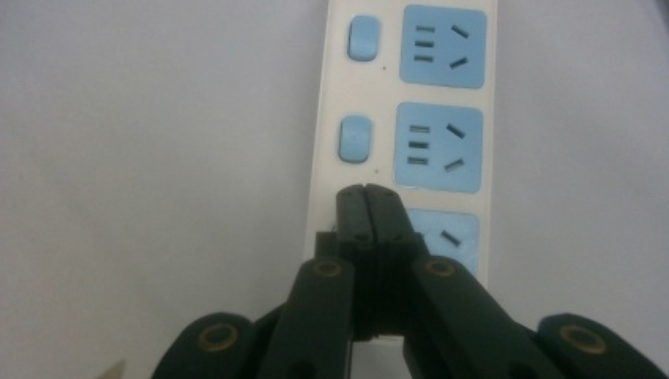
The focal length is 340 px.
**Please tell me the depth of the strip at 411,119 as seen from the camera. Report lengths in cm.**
around 13.7 centimeters

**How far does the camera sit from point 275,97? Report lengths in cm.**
around 16.8 centimeters

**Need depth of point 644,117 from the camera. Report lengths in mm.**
around 169 millimeters

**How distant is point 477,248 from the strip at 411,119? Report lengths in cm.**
around 5.7 centimeters

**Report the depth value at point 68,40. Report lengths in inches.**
around 6.7 inches

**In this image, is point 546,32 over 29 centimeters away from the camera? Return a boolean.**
false

